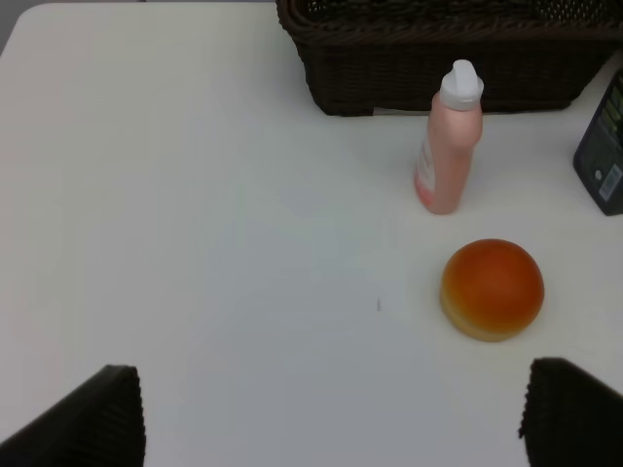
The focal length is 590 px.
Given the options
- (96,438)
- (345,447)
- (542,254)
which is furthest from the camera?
(542,254)

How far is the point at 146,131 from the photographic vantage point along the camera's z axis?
52.9 cm

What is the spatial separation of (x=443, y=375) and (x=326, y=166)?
0.659ft

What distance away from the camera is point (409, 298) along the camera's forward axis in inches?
17.15

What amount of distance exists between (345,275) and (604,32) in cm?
25.9

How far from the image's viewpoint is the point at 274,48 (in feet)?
1.96

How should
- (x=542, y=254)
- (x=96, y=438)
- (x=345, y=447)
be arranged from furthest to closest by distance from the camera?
(x=542, y=254)
(x=345, y=447)
(x=96, y=438)

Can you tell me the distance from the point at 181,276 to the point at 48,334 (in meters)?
0.10

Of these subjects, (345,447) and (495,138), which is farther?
(495,138)

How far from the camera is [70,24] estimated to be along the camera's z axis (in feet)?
2.01

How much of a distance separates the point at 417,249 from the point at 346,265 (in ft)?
0.19

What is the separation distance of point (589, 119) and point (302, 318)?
33.0 centimetres

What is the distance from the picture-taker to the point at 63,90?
0.56 m

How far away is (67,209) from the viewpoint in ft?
1.57

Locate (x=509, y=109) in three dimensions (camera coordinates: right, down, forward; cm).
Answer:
(18.0, -10.9, 53.8)

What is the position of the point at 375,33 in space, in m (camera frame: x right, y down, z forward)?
(0.047, -0.143, 0.432)

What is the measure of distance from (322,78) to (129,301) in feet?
0.77

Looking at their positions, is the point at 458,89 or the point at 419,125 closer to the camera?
the point at 458,89

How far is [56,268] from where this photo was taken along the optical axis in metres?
0.45

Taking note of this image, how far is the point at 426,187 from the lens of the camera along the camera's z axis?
46.8 cm

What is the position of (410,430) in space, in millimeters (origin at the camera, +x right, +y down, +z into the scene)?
(64, 128, 380)

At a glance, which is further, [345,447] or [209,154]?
[209,154]

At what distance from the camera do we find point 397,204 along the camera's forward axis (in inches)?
19.13
